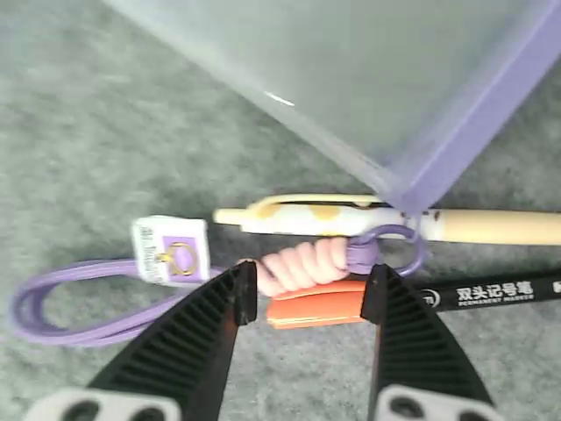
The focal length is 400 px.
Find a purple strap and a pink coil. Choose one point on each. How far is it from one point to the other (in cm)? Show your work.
Purple strap: pixel (71, 303), depth ≈ 20.2 cm
Pink coil: pixel (302, 263), depth ≈ 15.4 cm
Offset in the image plane ≈ 11.7 cm
Depth offset = 20.2 - 15.4 = 4.8 cm
Total distance = sqrt(offset in the image plane^2 + depth offset^2) = sqrt(11.7^2 + 4.8^2) = 12.6 cm
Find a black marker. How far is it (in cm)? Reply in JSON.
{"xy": [500, 292], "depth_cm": 14.3}
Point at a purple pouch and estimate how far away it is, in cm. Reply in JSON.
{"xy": [367, 80], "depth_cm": 13.5}
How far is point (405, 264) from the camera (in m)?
0.153
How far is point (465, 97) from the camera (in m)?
0.131
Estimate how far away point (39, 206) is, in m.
0.181
